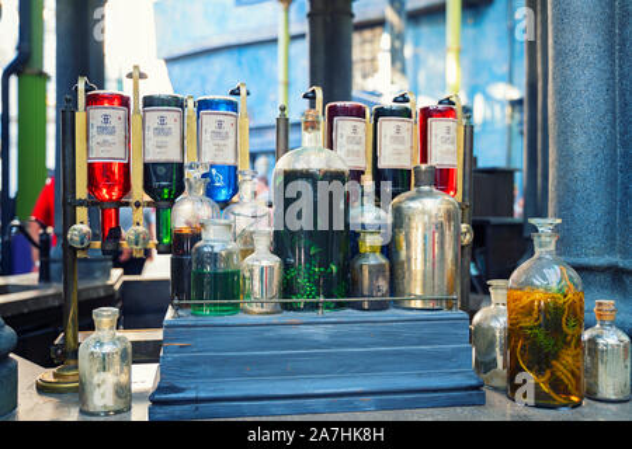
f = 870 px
[request] Sanity check: how long is the red liquid bottle located at (108, 160) really? No need to be exact.
[reply] It measures roughly 29 centimetres.
[request] What's the grasp width for the red liquid bottle located at (108, 160)? No need to be exact.
[reply] Close to 8 centimetres.
[request] Compared to 7.3 centimetres, is the glass bottle located at (312, 220) wider? Write 1 for yes and 0 for no.
[reply] 1
[request] width of the yellow liquid jar located at (545, 327)? No need to be exact.
[reply] Something like 13 centimetres.
[request] To pick up the blue liquid bottle located at (218, 146), how wide is it across? No need to be exact.
[reply] It measures about 7 centimetres.
[request] What's the minimum gripper opening that fits around the silver canister located at (426, 244)? No need to be exact.
[reply] Probably around 12 centimetres.
[request] Is it the wooden stand or the glass bottle located at (312, 220) that's larger?
[reply] The wooden stand is the bigger object.
[request] How far does the yellow liquid jar located at (545, 327) extend at its longest? No need to be exact.
[reply] Estimated 31 centimetres.
